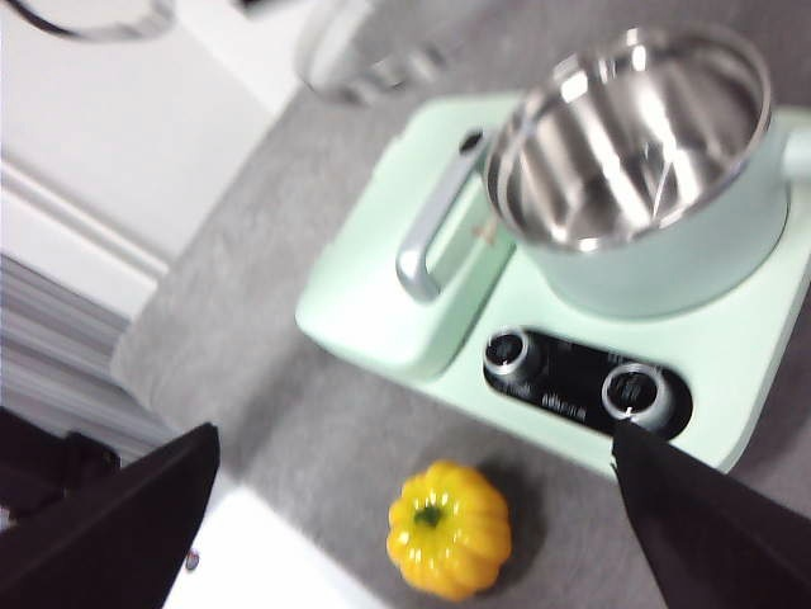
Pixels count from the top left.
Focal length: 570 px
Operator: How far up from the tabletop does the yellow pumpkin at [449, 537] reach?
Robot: 5.2 cm.
